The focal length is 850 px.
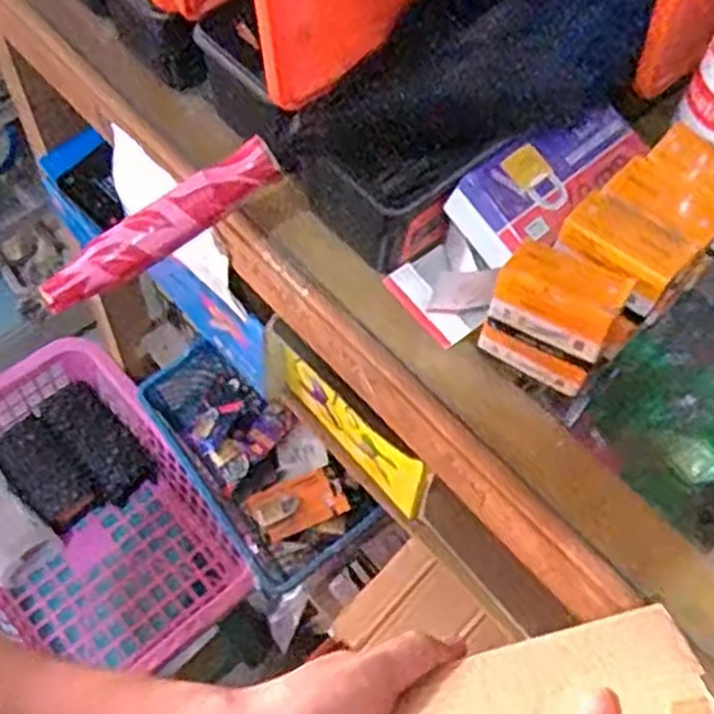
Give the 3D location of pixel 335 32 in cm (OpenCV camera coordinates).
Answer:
(-1.1, -15.7, 41.6)

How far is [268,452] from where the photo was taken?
93.2 cm

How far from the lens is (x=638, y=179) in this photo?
1.300ft

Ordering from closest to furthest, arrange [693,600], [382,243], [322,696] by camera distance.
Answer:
[322,696] < [693,600] < [382,243]

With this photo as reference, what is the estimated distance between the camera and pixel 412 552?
0.727m

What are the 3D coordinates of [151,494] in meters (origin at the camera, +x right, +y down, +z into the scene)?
(-0.271, 0.181, 1.097)

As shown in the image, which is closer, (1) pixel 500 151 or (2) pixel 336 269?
(1) pixel 500 151

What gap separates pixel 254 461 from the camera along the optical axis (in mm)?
930

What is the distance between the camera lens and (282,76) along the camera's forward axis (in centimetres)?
40.3

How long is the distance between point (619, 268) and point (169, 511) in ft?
2.768

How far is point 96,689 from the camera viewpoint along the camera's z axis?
1.127 feet

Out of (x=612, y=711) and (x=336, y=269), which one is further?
(x=336, y=269)

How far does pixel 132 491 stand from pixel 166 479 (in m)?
0.049

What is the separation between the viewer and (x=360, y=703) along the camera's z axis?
0.333 m

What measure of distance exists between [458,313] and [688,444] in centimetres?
29.3

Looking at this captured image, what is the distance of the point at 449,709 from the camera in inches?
13.02

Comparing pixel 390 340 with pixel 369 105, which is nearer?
pixel 369 105

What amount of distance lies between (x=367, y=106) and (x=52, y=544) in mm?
822

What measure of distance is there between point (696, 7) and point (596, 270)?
0.140 meters

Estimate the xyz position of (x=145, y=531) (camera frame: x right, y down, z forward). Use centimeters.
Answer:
(-27.8, 22.8, 109.1)

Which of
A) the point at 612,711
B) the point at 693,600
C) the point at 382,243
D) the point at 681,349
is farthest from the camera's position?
the point at 681,349

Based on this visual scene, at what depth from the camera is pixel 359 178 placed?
0.418 m
